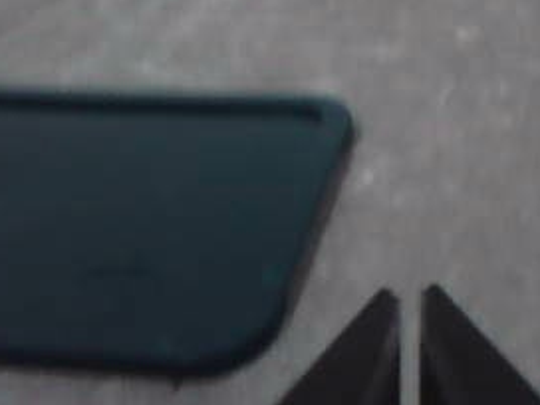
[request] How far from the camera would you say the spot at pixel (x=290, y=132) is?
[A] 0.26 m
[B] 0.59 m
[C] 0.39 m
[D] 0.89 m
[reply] [C]
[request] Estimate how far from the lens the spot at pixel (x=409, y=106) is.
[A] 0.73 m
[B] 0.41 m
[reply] [B]
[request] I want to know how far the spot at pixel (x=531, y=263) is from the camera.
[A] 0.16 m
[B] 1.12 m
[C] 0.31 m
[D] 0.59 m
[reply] [C]
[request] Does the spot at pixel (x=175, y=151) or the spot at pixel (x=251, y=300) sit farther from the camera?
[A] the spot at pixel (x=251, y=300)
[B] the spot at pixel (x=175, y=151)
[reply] [B]
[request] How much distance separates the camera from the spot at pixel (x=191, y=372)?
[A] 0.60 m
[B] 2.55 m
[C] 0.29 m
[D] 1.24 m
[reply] [C]
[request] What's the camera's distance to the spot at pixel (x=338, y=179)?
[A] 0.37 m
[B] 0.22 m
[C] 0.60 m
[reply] [A]
